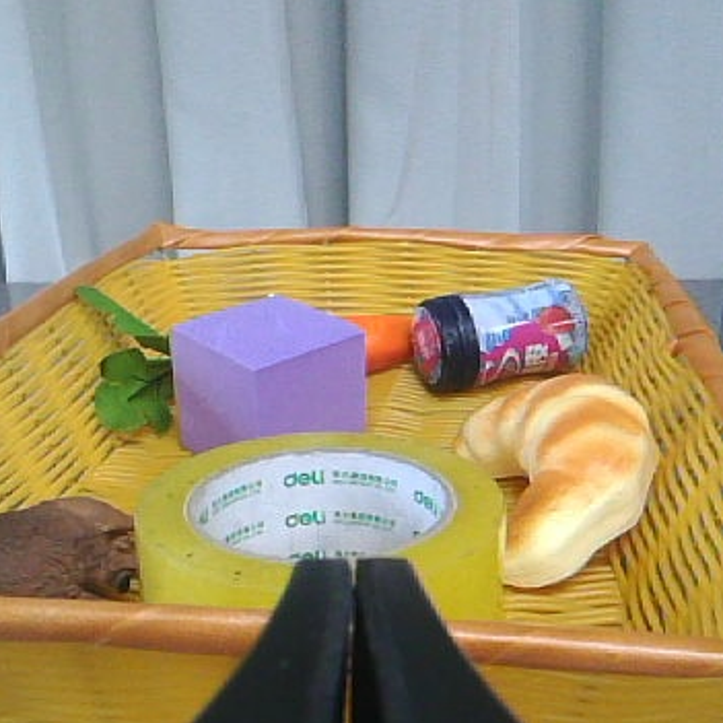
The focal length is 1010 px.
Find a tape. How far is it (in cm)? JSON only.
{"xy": [320, 524], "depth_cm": 34.5}
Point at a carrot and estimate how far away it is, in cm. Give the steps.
Location: (388, 338)
Endpoints: (377, 372), (380, 316)
Size in the image = √((380 − 377)² + (372 − 316)²) = 56 px
Physical size ≈ 2.9 cm
Distance from the camera = focal length × physical size / size in the image = 1010 × 2.9 / 56 = 52.3 cm
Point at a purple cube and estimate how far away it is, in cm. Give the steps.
Location: (268, 373)
Endpoints: (175, 381), (363, 358)
Size in the image = √((363 − 175)² + (381 − 358)²) = 189 px
Physical size ≈ 8.1 cm
Distance from the camera = focal length × physical size / size in the image = 1010 × 8.1 / 189 = 43.3 cm
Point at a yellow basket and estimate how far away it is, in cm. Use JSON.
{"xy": [174, 686], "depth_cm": 23.5}
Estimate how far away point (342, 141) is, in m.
0.727
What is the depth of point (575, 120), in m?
0.710
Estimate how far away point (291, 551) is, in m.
0.346
